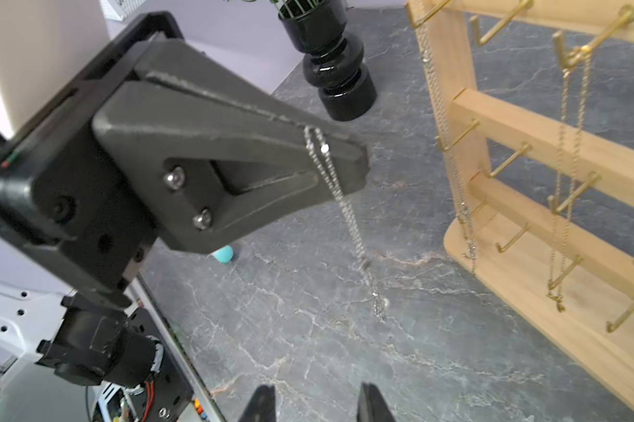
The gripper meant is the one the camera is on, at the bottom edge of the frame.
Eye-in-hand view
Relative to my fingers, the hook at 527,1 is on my right.
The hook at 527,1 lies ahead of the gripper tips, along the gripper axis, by 4.5 inches.
